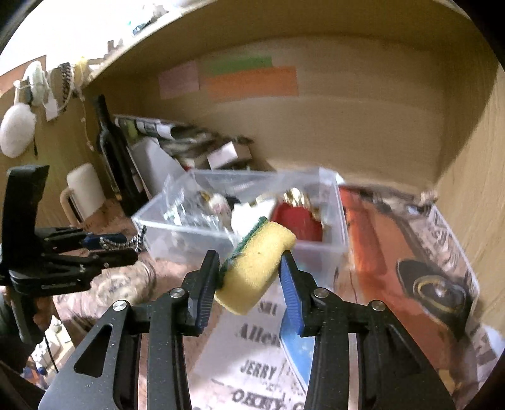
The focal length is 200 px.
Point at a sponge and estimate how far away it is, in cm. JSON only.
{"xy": [248, 272], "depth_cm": 11.1}
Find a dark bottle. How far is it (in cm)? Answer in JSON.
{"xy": [128, 190], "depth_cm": 37.1}
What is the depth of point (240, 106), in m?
0.391
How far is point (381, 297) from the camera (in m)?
0.170
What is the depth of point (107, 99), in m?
0.365
